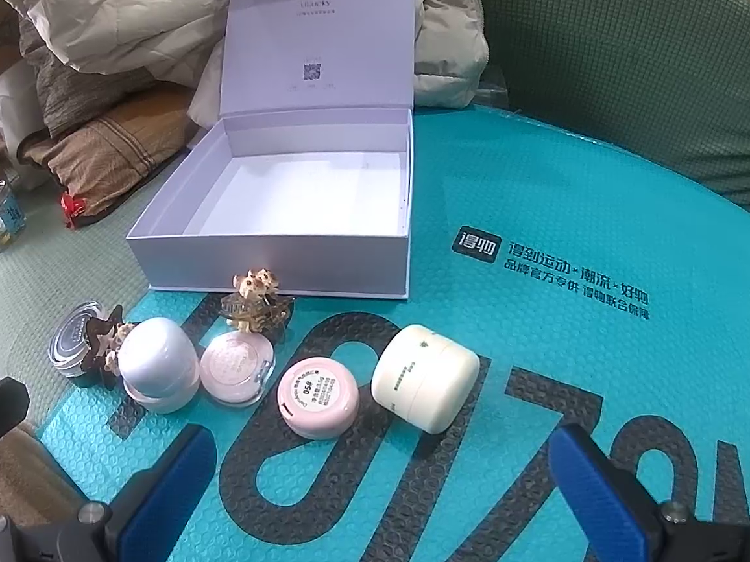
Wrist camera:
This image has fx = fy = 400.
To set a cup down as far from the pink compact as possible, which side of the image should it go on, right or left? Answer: Right.
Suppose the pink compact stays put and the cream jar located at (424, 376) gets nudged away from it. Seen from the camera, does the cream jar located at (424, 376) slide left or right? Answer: Right.
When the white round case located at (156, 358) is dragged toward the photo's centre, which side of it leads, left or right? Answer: Right.
